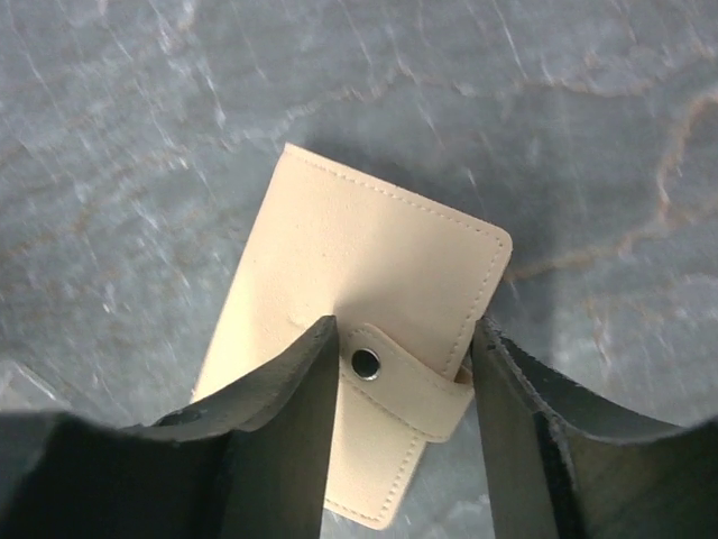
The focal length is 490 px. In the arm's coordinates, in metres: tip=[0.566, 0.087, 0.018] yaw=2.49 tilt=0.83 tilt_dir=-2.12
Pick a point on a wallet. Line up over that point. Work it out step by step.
Wallet: pixel (362, 253)
Going straight down, the gripper lands at: (406, 325)
Offset right in the picture ≈ -0.012 m
Offset up in the picture ≈ 0.022 m
Picture right, in the arm's axes = (cos(yaw), sin(yaw)) = (cos(2.49), sin(2.49)) = (-0.795, 0.606)
Picture up, in the arm's axes = (-sin(yaw), cos(yaw)) = (-0.606, -0.795)
Move = offset right × picture right + offset up × picture up = -0.012 × (-0.795, 0.606) + 0.022 × (-0.606, -0.795) = (-0.004, -0.025) m
Target = tip + move = (0.566, 0.087) + (-0.004, -0.025) = (0.562, 0.062) m
Distance to move = √((-0.004)² + (-0.025)²) = 0.025 m
Lined up already (within 0.02 m)? 0.025 ≥ 0.02, so no
